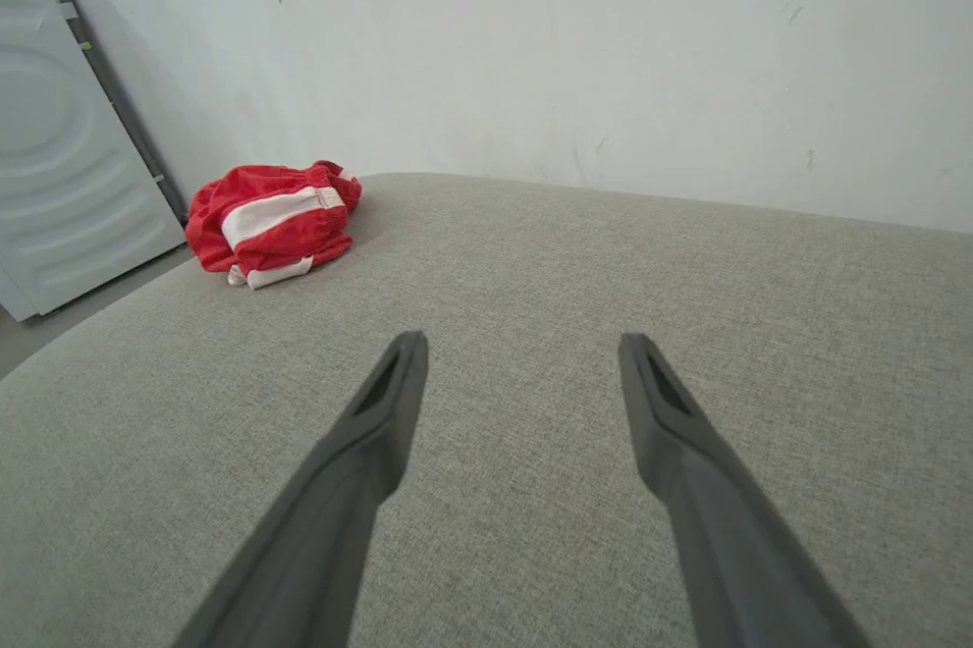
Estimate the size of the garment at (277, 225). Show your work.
Actual size ≈ 13.0 cm
Edge pixels: (185, 231), (347, 221)
Size in pixels = √((347 − 185)² + (231 − 221)²) = 162 px
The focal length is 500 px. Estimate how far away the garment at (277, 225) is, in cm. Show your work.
Distance = focal length × actual size ÷ size in pixels = 500 × 13.0 ÷ 162 = 40.1 cm
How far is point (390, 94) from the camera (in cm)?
77.3
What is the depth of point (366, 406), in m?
0.087
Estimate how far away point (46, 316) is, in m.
1.437
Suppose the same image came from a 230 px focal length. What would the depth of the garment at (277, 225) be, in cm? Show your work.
Distance = focal length × actual size ÷ size in pixels = 230 × 13.0 ÷ 162 = 18.5 cm
